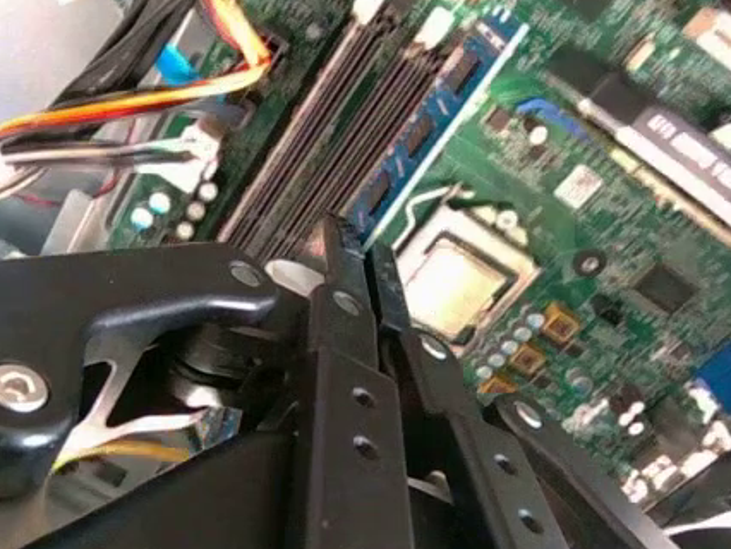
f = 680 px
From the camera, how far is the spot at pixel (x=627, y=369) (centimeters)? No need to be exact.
The camera is 28 cm from the spot at pixel (x=627, y=369).

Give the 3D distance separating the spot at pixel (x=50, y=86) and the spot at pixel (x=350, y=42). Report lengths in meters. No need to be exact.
It's about 0.12 m.

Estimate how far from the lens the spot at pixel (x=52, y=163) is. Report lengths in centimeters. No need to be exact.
Roughly 19 cm.

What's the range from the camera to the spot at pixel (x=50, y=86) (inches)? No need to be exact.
About 10 in from the camera.

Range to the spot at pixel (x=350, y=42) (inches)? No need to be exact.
I'd estimate 8 in.

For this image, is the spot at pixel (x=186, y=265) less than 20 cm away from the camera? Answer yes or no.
Yes.

